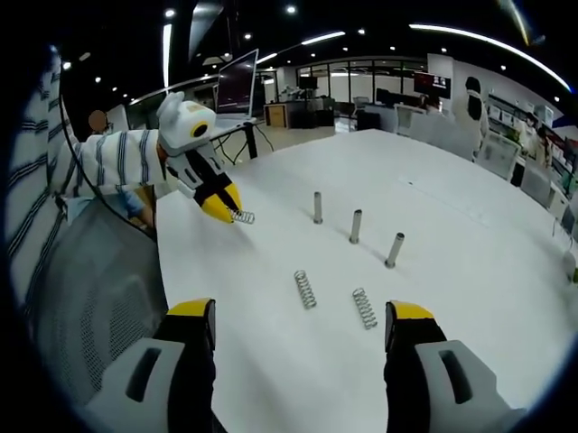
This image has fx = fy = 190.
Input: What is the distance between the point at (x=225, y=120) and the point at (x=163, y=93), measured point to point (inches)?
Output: 247.3 inches
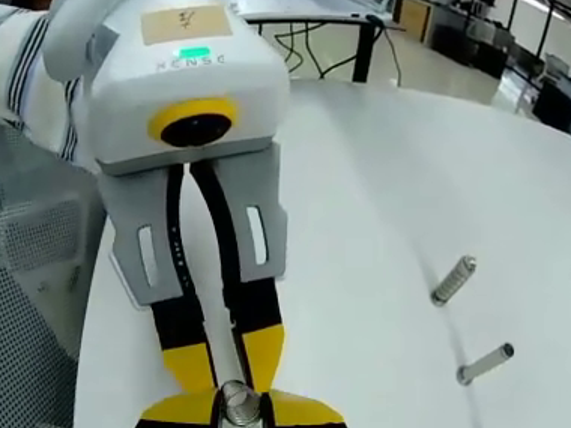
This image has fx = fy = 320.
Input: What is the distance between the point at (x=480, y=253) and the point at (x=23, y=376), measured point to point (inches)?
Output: 17.5 inches
